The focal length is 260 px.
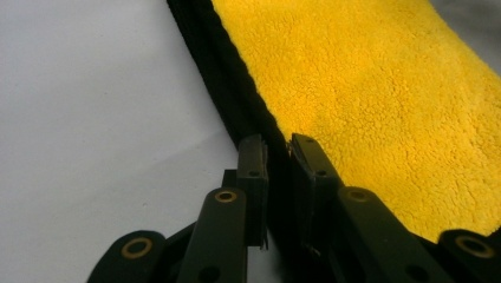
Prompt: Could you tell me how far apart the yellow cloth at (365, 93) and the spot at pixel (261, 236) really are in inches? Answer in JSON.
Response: {"answer_in": 3.8}

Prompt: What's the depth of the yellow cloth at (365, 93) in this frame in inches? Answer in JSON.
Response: {"answer_in": 5.3}

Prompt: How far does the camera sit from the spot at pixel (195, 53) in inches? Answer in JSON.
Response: {"answer_in": 5.0}

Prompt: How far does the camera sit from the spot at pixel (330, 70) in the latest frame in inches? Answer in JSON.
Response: {"answer_in": 5.4}

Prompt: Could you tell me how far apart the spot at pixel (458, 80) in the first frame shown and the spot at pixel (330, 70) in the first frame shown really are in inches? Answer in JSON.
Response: {"answer_in": 3.3}

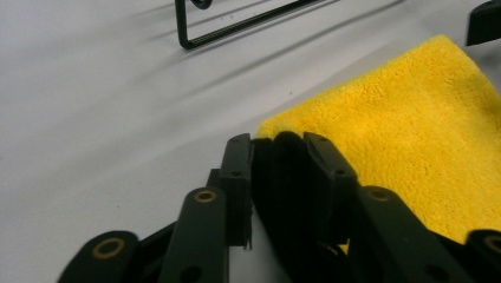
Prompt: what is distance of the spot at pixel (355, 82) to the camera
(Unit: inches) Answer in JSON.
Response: {"answer_in": 4.9}

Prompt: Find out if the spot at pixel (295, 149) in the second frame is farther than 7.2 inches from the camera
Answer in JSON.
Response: {"answer": false}

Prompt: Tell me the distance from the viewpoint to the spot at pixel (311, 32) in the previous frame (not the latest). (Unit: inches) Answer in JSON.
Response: {"answer_in": 6.0}

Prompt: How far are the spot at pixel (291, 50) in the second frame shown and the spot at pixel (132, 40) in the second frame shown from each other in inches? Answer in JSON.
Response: {"answer_in": 3.4}

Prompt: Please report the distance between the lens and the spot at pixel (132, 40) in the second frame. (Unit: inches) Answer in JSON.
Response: {"answer_in": 5.1}

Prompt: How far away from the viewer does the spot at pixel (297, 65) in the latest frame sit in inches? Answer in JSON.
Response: {"answer_in": 5.8}

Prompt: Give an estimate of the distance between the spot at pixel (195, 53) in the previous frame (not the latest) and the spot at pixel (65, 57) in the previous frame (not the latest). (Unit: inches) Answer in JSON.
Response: {"answer_in": 2.6}

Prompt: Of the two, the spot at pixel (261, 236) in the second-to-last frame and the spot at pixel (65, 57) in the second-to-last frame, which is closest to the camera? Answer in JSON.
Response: {"answer": "spot at pixel (261, 236) in the second-to-last frame"}

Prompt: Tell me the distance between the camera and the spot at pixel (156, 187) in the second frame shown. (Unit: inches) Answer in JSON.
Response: {"answer_in": 4.1}

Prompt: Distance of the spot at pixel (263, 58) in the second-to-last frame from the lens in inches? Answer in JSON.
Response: {"answer_in": 5.3}

